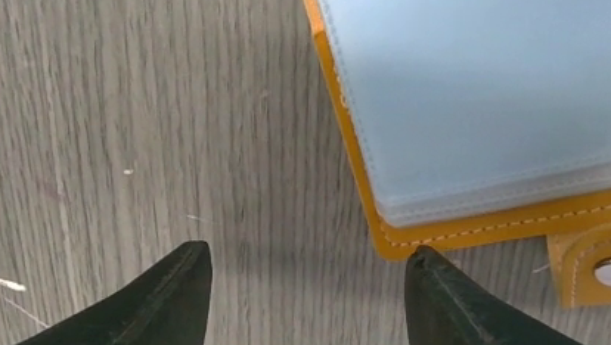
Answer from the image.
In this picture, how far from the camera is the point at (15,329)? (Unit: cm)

18.7 cm

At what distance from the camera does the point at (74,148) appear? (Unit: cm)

15.8 cm

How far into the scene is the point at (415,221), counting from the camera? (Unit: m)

0.142 m

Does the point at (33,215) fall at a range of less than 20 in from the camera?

Yes

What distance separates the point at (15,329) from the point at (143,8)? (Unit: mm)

106 mm

